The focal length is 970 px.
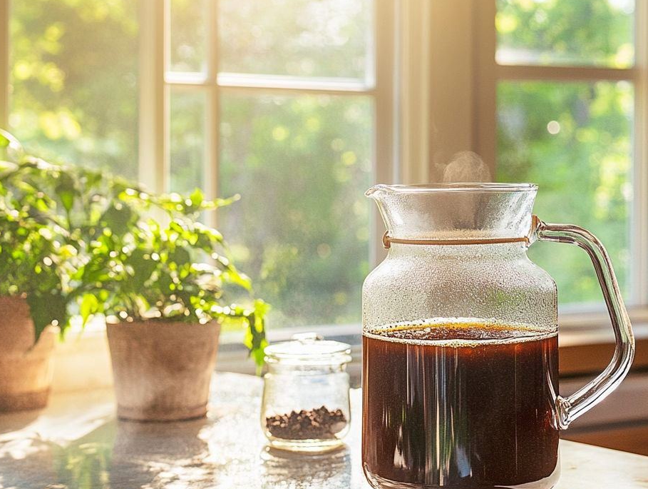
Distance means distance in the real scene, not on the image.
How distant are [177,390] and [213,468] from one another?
24cm

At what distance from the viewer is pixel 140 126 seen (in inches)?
67.8

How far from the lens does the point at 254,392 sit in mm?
1462

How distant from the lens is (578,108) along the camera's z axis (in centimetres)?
225

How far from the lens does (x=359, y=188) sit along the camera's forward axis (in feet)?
6.58

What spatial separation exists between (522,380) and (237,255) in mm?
1109

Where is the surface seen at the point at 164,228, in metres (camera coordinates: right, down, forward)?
(-0.21, -0.02, 1.29)

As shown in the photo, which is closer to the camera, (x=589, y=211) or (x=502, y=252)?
(x=502, y=252)

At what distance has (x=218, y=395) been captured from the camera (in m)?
1.44

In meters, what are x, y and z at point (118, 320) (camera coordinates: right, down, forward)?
(-0.27, 0.10, 1.27)

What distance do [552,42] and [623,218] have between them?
17.8 inches

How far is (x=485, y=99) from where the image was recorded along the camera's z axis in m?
2.09

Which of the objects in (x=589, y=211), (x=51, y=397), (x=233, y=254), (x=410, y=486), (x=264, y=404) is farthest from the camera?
(x=589, y=211)

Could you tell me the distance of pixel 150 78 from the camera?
171 cm

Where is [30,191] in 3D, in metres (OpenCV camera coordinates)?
(-0.41, -0.07, 1.35)

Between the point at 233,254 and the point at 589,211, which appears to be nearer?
the point at 233,254

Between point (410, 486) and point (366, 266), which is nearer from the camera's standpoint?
point (410, 486)

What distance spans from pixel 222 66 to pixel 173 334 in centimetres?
78

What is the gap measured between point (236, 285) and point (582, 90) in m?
0.96

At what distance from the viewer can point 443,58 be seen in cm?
200

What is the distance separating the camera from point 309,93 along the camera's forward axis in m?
1.93

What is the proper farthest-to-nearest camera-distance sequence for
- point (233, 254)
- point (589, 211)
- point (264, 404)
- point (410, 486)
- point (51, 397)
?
point (589, 211), point (233, 254), point (51, 397), point (264, 404), point (410, 486)

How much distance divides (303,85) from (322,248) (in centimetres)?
33
